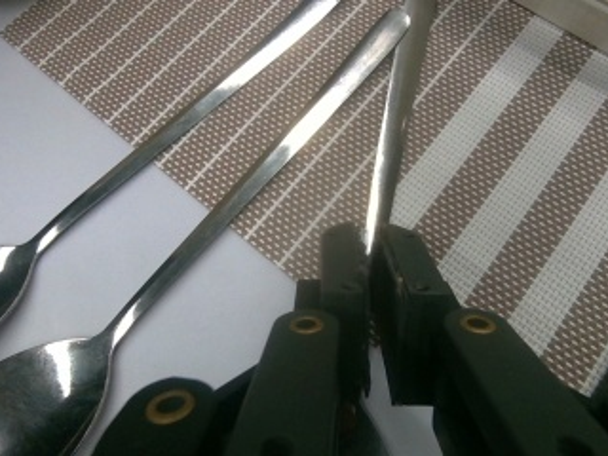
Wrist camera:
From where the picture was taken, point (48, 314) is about 12.1 centimeters away.
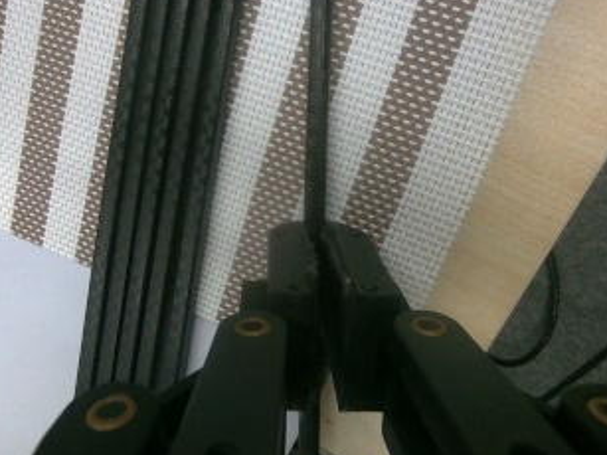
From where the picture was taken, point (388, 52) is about 9.8 centimeters away.
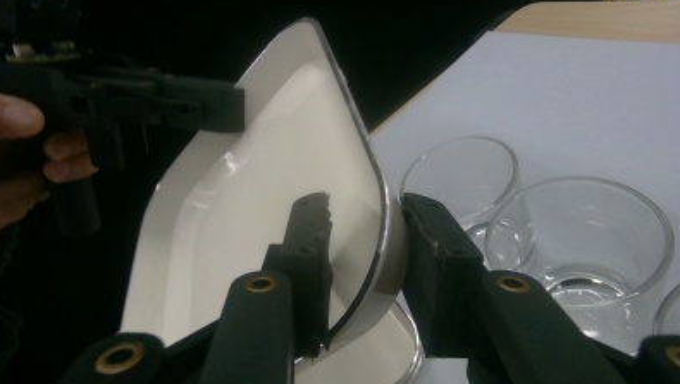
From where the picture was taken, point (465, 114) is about 40.4 centimeters away.
